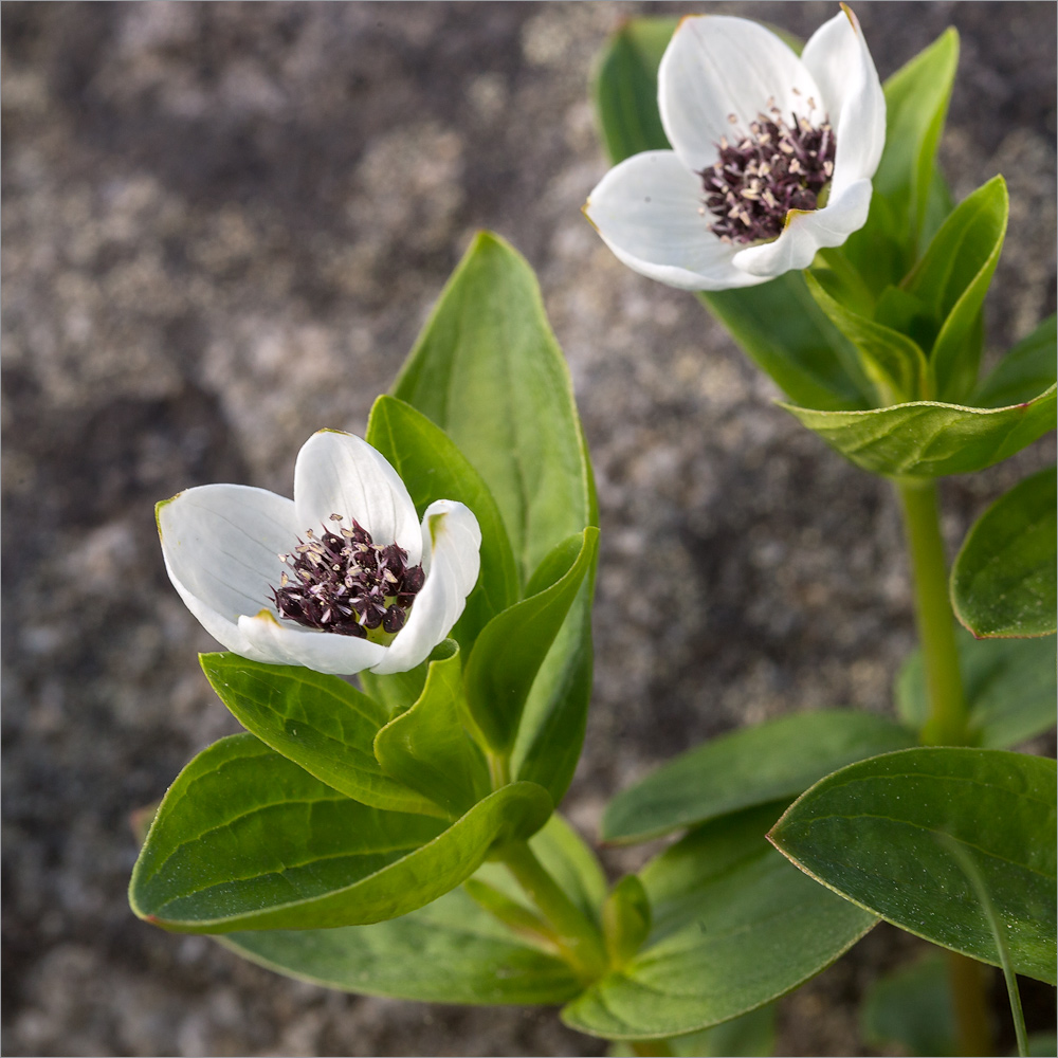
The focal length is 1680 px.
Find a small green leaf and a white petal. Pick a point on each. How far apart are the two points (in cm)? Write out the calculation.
Small green leaf: pixel (304, 849), depth ~ 9.8 cm
White petal: pixel (662, 224), depth ~ 10.8 cm
Gap in the image plane ~ 4.4 cm
Depth gap = 10.8 - 9.8 = 1.0 cm
Distance = sqrt(gap in the image plane**2 + depth gap**2) = sqrt(4.4**2 + 1.0**2) = 4.5 cm
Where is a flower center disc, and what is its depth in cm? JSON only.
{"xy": [348, 584], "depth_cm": 9.5}
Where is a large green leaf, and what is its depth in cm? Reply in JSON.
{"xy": [516, 461], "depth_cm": 11.3}
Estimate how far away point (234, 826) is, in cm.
9.6
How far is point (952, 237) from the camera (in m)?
0.106
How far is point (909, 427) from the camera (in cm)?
10.0
